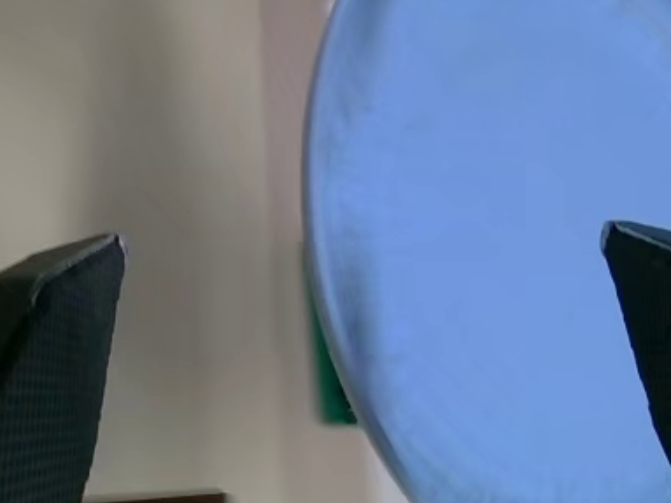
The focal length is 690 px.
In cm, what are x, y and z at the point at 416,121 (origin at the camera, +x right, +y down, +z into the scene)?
(1.9, -3.0, 16.1)

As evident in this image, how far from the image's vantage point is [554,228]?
18.0cm

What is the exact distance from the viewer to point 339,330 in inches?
5.59

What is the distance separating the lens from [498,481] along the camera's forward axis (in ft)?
0.504

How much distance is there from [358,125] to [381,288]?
3.5 cm

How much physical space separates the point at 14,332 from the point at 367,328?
3.46 inches

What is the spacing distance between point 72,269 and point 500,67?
0.139 m

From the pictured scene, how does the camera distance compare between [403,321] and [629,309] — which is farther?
[403,321]

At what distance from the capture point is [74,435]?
8.0cm

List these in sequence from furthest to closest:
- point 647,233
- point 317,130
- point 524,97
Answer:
point 524,97 > point 317,130 > point 647,233

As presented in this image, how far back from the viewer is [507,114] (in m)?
0.181

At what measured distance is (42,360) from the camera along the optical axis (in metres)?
0.070

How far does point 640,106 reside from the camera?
20.9 centimetres

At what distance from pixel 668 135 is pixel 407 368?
0.403 ft

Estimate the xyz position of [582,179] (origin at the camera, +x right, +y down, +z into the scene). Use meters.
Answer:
(0.067, -0.020, 0.191)

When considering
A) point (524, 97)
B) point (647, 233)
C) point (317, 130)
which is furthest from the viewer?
point (524, 97)

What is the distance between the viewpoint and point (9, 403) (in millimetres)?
63

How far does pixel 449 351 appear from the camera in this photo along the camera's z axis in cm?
15.4

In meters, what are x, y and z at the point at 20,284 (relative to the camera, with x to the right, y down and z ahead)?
(-0.034, 0.004, 0.072)

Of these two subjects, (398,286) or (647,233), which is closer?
(647,233)

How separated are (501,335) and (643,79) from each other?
0.101 meters

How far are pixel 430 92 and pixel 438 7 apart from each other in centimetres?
2.6
